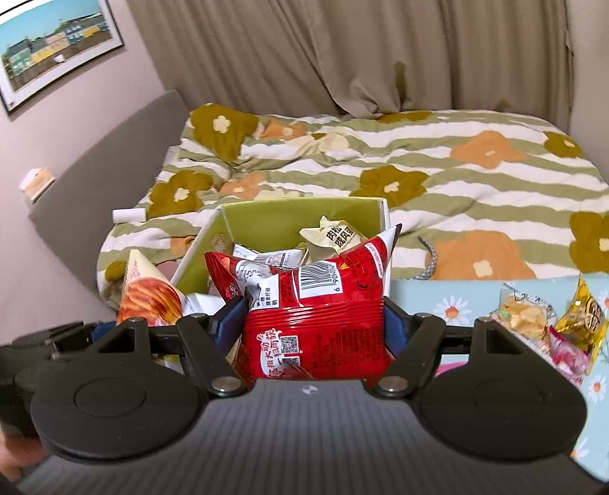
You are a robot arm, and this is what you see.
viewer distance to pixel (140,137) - 114.7 cm
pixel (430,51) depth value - 96.8 cm
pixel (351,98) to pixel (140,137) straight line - 102.1 cm
